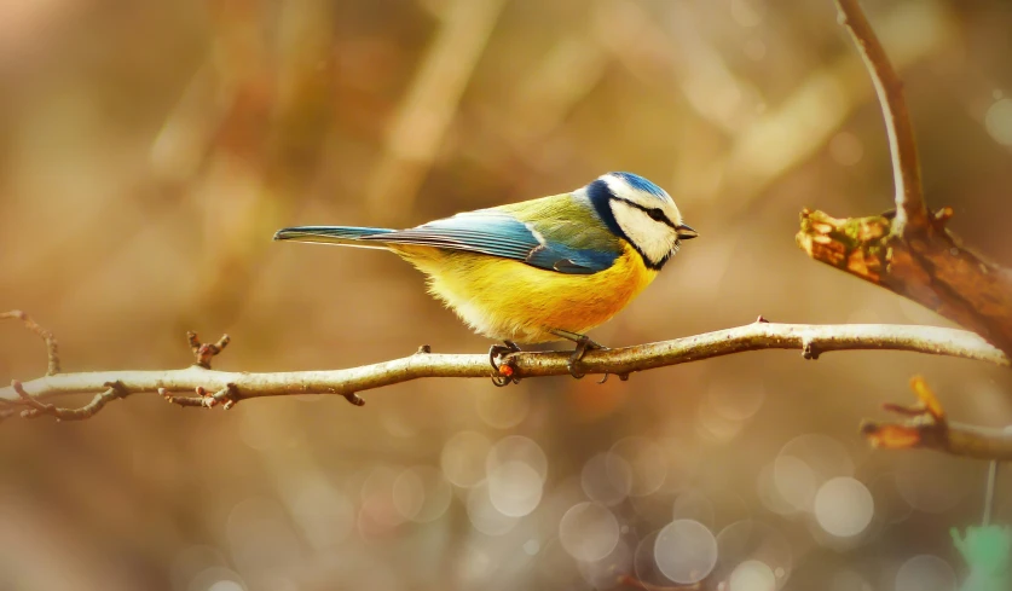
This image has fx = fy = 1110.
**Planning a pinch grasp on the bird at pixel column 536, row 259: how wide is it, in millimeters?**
48 millimeters

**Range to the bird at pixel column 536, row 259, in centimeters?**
29.9 centimeters

